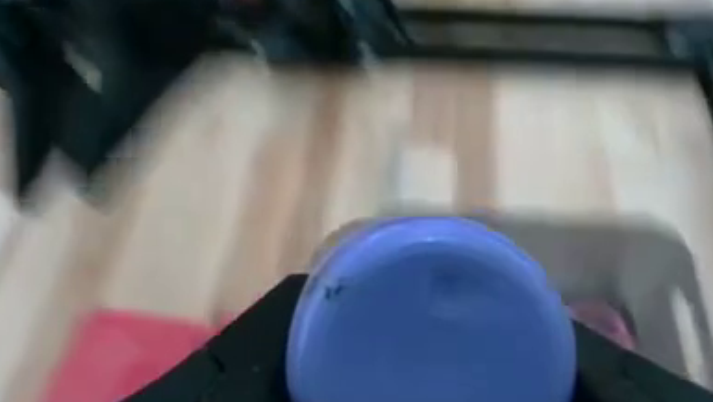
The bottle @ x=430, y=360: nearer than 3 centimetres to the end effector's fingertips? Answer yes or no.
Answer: No
